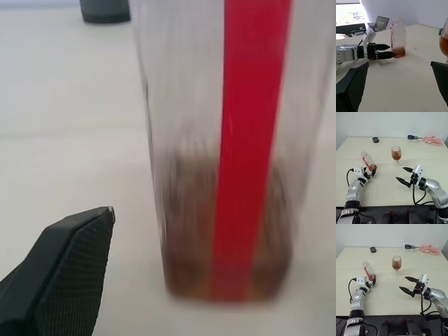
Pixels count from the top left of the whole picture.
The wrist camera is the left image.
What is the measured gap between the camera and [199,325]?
115 millimetres

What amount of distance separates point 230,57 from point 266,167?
1.21 inches

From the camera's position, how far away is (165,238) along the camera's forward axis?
0.384 ft

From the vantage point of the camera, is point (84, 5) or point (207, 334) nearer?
point (207, 334)

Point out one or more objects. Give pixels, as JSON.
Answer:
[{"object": "little amber drink", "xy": [222, 270]}]

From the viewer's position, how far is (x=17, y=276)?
0.07 m

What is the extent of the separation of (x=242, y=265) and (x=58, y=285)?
6.8cm

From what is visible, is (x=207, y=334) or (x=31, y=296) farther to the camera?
(x=207, y=334)

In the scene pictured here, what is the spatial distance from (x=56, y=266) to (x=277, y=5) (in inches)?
2.63

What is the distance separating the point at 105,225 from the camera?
0.312 ft

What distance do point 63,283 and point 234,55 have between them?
59 mm

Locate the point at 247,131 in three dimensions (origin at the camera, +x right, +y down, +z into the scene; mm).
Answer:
(20, -9, 87)

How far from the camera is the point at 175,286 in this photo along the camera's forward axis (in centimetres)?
12.4

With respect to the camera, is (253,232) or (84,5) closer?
(253,232)

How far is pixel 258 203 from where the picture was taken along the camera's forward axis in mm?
99

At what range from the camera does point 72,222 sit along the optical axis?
0.270 feet

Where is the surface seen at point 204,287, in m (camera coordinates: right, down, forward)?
(0.013, 0.042, 0.122)

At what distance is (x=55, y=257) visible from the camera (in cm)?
6.9
